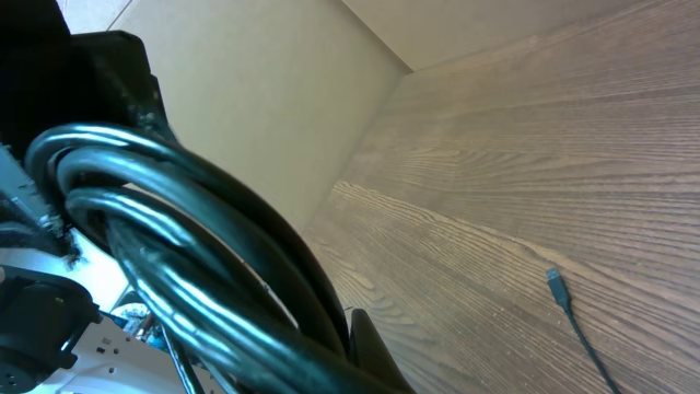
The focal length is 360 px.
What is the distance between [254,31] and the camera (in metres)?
0.93

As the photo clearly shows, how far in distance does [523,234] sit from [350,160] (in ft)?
2.22

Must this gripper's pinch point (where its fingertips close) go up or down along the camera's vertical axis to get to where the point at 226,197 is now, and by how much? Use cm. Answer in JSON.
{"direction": "up", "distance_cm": 3.4}

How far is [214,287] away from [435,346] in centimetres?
43.5

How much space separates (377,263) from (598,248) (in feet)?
1.20

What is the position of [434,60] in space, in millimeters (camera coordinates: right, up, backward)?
(227, 348, -920)

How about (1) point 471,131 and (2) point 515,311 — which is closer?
(2) point 515,311

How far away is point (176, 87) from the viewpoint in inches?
34.67

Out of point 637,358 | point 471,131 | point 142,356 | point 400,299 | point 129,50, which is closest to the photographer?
point 129,50

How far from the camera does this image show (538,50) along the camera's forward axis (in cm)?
60.9

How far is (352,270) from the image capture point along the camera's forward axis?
2.332ft

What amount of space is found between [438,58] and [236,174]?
60.9 centimetres

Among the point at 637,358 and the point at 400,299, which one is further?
the point at 400,299

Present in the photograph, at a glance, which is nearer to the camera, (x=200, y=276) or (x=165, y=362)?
(x=200, y=276)

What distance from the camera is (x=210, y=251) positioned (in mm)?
81

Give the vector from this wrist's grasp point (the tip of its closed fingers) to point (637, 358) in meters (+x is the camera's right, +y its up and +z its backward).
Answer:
(0.235, -0.097, -0.190)

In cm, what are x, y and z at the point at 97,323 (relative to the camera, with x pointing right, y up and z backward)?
(-25.9, -13.3, -36.5)

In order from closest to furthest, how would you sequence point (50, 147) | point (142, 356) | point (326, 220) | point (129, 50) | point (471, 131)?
point (50, 147)
point (129, 50)
point (142, 356)
point (471, 131)
point (326, 220)

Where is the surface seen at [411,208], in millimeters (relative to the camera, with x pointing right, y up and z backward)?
(120, -25, -662)

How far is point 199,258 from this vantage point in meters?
0.08

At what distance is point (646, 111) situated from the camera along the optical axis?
391 mm

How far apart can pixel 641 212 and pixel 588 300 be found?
0.10 metres

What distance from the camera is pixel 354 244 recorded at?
2.496 feet

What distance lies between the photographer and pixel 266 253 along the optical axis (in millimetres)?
83

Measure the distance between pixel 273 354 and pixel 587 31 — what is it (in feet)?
2.19

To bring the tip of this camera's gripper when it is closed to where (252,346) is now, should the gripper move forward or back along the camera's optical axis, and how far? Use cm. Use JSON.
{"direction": "back", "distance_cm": 2.8}

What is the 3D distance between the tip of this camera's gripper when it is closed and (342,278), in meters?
0.65
